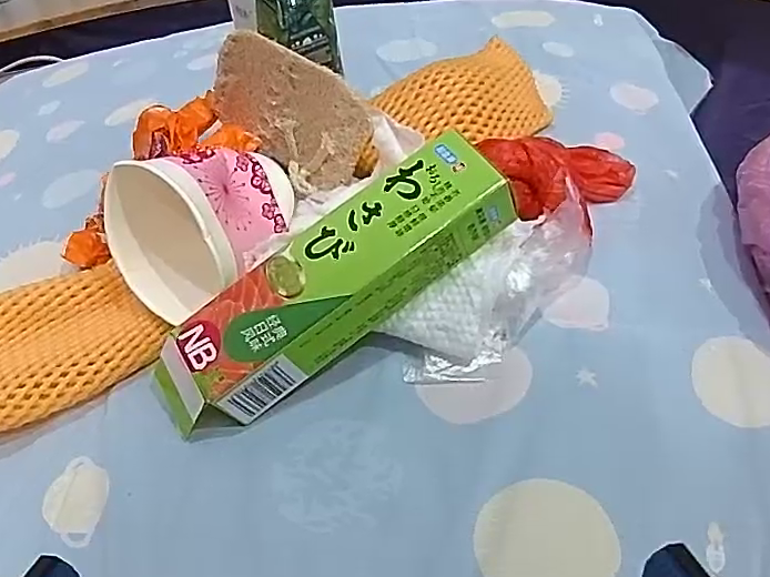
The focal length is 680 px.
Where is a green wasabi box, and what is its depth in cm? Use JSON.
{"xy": [344, 279], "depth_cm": 26.4}
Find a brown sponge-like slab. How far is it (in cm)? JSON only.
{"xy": [289, 112], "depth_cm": 35.4}
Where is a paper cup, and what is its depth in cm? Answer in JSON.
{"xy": [189, 234], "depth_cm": 28.7}
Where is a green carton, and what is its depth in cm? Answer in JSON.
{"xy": [294, 12], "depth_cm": 32.3}
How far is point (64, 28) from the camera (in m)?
0.74
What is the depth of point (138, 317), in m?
0.31
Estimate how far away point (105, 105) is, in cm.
53.2
